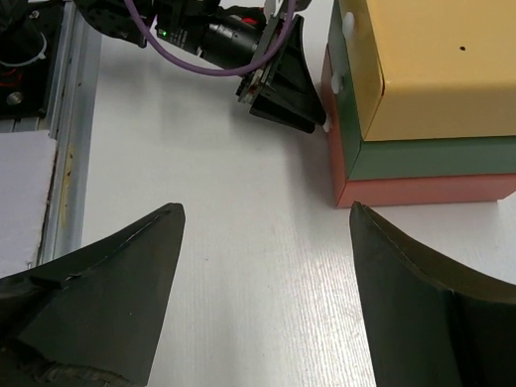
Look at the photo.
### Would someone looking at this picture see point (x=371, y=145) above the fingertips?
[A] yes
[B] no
[A] yes

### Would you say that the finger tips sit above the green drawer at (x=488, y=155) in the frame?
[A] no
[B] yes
[A] no

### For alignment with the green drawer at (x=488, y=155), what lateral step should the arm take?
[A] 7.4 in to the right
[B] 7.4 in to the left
[A] 7.4 in to the right

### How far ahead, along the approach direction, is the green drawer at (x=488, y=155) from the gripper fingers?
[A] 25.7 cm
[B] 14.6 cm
[B] 14.6 cm

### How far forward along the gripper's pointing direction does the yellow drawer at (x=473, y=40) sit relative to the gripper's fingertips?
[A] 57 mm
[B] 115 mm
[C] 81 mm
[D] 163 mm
[D] 163 mm

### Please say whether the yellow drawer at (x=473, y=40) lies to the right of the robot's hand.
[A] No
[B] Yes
[B] Yes

